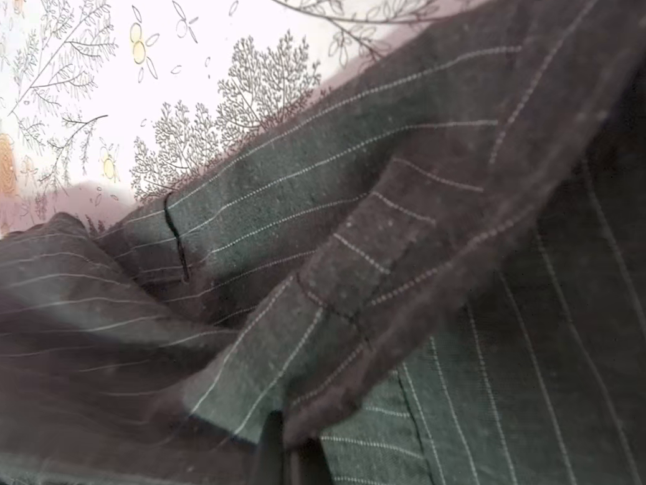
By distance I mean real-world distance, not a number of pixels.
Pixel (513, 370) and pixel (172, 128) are 14.6 cm apart.
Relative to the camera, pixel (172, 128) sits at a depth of 17.0 cm.
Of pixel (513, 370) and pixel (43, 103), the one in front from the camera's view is pixel (513, 370).
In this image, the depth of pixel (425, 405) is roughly 12.0 cm.
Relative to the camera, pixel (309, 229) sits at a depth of 13.1 cm.
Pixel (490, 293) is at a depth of 10.2 cm.
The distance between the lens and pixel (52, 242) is 19.9 cm.
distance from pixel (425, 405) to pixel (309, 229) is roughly 5.6 cm
